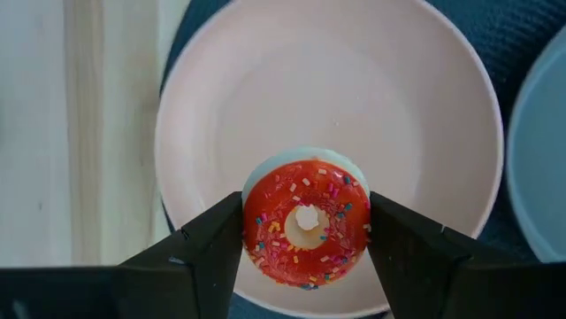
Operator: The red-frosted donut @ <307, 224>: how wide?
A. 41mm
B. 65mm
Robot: A
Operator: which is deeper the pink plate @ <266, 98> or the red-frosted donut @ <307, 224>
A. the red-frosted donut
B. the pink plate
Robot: B
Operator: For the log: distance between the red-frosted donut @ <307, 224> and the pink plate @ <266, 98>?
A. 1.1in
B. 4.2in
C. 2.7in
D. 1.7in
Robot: B
